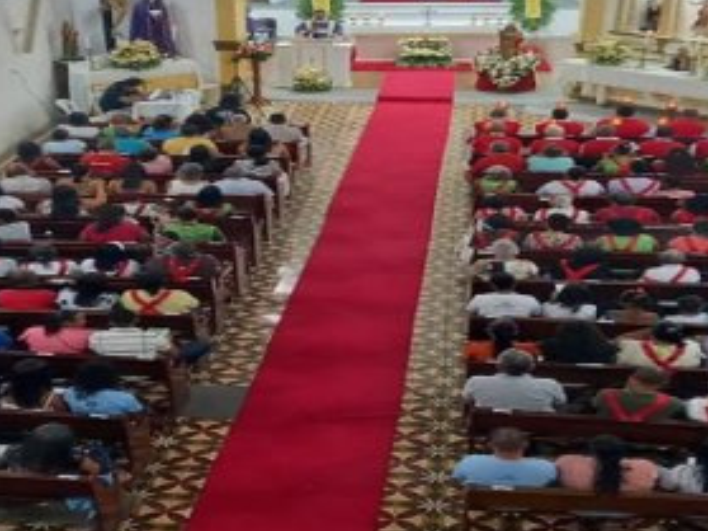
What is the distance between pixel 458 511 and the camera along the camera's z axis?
272 inches

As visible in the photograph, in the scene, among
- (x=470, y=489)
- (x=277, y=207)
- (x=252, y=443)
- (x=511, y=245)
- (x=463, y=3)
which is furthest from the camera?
(x=463, y=3)

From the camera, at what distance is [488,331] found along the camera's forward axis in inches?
313

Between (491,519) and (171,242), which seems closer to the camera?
(491,519)

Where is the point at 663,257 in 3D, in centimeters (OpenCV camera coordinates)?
(254, -8, 877)

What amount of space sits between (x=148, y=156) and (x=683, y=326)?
629 centimetres

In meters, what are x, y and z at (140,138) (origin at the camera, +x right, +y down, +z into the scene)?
(-2.60, -1.55, 12.31)

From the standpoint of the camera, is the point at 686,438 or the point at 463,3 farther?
the point at 463,3

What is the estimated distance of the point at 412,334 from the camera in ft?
30.0

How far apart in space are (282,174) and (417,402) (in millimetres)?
4256

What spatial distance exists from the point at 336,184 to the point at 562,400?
628 centimetres

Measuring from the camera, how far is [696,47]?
15.3 m

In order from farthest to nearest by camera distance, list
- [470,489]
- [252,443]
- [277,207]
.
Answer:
[277,207] > [252,443] > [470,489]

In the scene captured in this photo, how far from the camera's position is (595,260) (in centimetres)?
890

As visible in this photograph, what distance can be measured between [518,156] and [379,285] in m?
2.81

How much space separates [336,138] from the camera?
14.6 m

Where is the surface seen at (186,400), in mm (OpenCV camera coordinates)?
(-1293, 1025, 7916)

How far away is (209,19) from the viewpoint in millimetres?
16539

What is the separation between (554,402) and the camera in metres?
6.97

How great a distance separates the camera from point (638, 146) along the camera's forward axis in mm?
12077

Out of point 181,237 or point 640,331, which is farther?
point 181,237

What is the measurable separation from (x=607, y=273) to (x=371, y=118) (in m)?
7.30

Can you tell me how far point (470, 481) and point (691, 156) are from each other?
6657mm
